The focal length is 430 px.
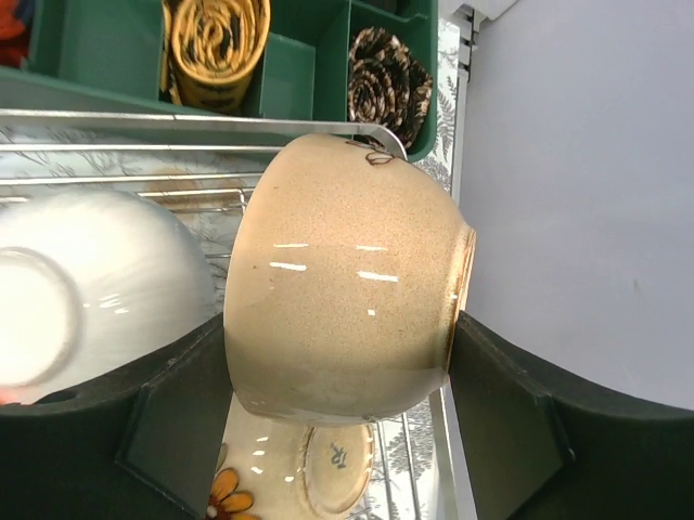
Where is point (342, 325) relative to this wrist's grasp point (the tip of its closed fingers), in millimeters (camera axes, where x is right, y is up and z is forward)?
(0, 2, -31)

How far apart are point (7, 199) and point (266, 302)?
0.24m

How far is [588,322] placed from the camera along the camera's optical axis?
0.32 metres

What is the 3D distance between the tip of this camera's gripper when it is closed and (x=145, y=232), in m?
0.11

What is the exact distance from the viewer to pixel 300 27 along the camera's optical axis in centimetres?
33.5

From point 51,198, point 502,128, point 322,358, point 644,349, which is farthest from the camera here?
point 502,128

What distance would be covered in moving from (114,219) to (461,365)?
6.30 inches

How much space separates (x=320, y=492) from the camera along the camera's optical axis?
0.21 meters

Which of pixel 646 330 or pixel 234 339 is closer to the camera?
pixel 234 339

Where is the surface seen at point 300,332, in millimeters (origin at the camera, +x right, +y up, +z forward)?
(-13, -19, 118)

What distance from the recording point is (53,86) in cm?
20.1

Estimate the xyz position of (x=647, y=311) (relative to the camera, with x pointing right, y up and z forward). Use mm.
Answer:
(202, -31, 284)

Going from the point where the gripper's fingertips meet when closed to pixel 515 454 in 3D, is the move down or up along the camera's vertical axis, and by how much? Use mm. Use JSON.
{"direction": "down", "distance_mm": 20}

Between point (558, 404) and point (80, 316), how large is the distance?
17.2 cm

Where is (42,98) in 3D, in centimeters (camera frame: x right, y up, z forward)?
(-15.3, 8.4, 21.2)

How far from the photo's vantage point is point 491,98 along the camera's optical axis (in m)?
0.45

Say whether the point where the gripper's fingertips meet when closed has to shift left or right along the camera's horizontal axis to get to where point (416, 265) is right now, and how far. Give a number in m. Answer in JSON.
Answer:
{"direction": "right", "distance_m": 0.021}

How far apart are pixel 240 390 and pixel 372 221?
0.212ft

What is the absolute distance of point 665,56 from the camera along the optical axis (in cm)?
29.7

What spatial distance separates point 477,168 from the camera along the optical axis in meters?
0.45

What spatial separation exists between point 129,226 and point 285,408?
11.8cm

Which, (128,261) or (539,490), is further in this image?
(128,261)

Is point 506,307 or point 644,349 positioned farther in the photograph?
point 506,307

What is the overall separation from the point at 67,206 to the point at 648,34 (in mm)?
393

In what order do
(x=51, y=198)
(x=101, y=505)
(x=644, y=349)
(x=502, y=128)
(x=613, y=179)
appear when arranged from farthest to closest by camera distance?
(x=502, y=128), (x=613, y=179), (x=644, y=349), (x=51, y=198), (x=101, y=505)

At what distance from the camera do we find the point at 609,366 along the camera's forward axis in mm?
300

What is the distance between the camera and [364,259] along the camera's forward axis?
4.70 inches
